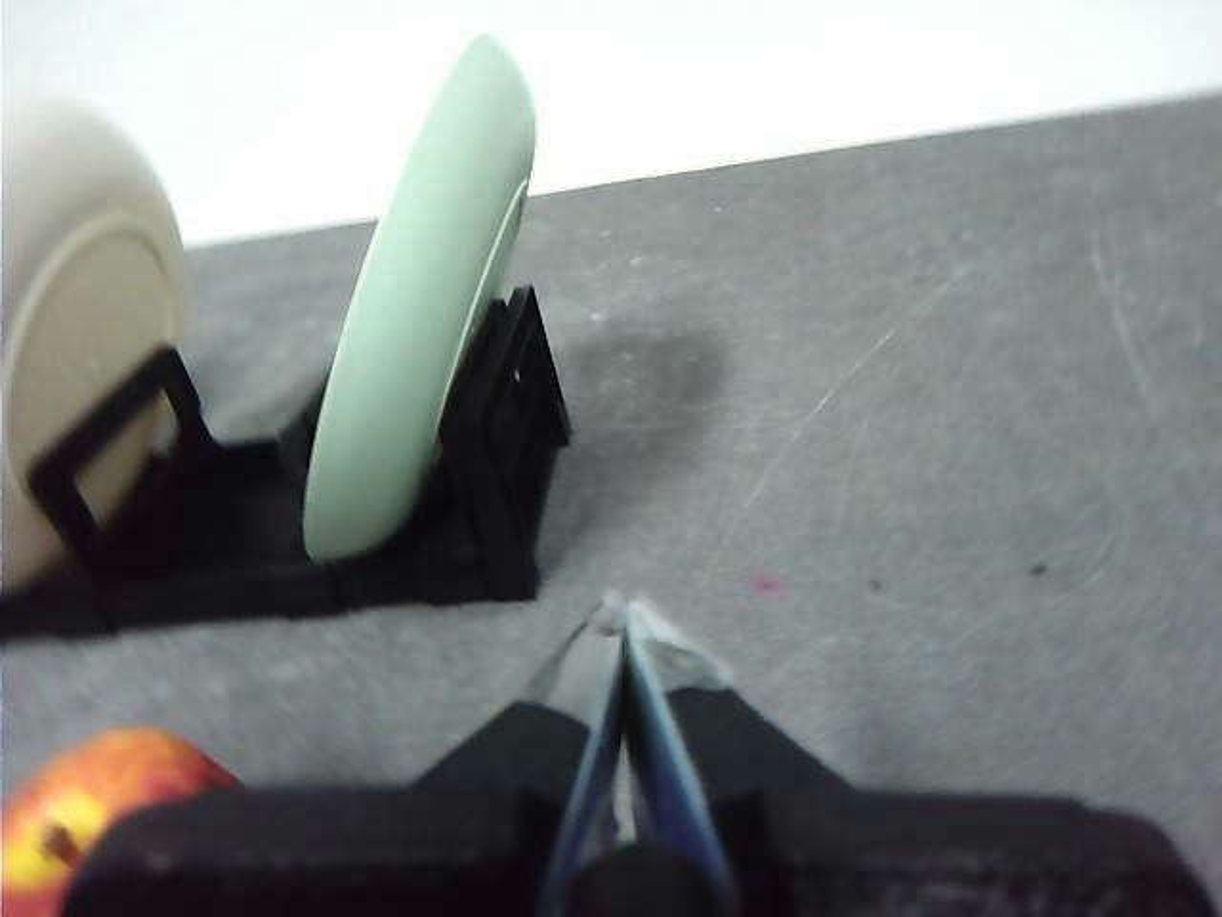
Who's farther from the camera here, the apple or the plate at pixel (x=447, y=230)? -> The plate
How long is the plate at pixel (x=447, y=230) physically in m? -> 0.18 m
